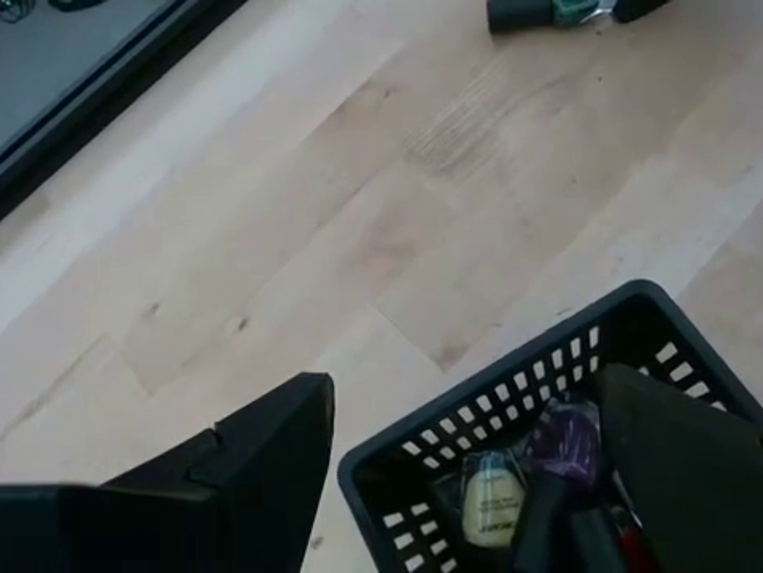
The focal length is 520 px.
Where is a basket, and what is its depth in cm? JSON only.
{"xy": [574, 405], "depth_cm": 17.9}
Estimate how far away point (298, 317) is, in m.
0.23
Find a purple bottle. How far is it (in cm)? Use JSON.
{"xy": [565, 441], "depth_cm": 17.2}
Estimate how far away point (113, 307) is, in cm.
25.8
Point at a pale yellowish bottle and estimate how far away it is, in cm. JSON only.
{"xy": [490, 497], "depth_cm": 17.7}
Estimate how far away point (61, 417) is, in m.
0.24
